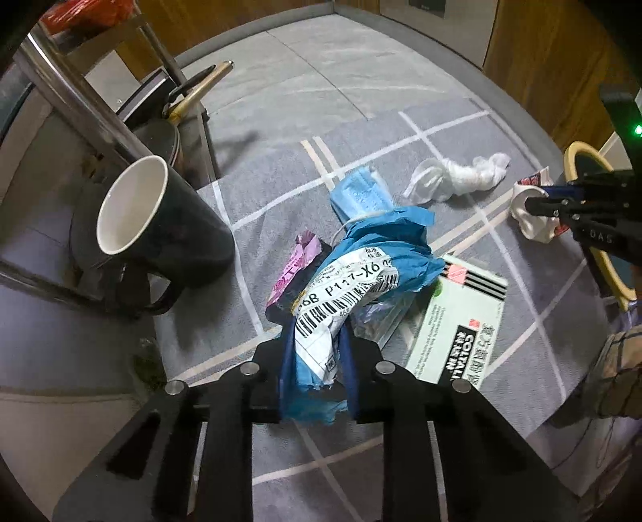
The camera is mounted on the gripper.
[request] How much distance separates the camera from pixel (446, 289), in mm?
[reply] 176 millimeters
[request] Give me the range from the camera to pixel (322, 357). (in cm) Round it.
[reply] 10 centimeters
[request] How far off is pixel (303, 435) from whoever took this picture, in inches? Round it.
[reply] 7 inches
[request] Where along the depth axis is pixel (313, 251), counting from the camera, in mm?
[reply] 174 millimeters
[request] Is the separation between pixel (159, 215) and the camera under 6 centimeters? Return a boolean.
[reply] false
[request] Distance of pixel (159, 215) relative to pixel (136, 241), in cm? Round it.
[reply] 2 centimeters
